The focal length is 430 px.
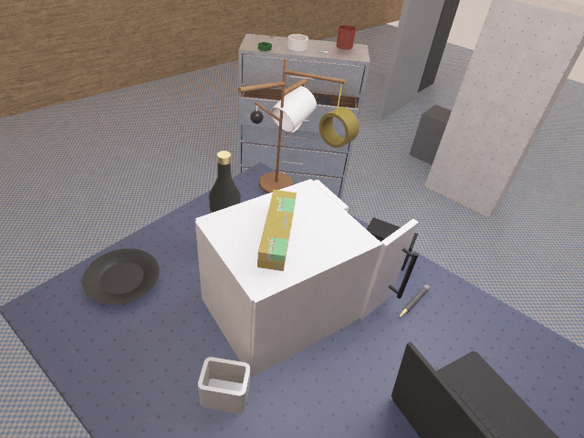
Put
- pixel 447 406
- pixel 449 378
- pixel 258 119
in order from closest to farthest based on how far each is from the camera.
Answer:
pixel 447 406, pixel 449 378, pixel 258 119

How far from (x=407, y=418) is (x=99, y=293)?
0.725 metres

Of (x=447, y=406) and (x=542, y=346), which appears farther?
(x=542, y=346)

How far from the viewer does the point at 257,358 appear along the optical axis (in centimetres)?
84.7

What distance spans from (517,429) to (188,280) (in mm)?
764

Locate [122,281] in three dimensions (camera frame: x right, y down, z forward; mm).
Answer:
(-415, 153, 1032)

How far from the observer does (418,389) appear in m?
0.752

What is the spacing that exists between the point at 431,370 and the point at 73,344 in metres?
0.720

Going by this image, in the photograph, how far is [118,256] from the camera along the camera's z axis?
3.549 ft

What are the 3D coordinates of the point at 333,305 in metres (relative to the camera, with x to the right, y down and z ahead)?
(0.085, 0.178, 0.897)

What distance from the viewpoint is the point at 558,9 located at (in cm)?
196.8

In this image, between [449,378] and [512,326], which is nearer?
[449,378]

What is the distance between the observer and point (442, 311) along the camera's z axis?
106.0 cm

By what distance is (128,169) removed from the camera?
2.720 m

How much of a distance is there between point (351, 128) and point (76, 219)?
1.843 metres

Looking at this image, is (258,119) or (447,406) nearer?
(447,406)

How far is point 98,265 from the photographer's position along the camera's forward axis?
1.052 metres

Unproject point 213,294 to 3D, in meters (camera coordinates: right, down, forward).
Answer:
(-0.171, 0.162, 0.921)

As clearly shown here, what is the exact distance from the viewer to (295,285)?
0.759m

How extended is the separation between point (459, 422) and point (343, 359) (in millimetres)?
304

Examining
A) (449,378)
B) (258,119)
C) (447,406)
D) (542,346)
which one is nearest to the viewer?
(447,406)

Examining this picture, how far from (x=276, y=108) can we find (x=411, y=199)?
1.726 meters

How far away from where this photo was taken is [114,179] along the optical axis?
103.57 inches
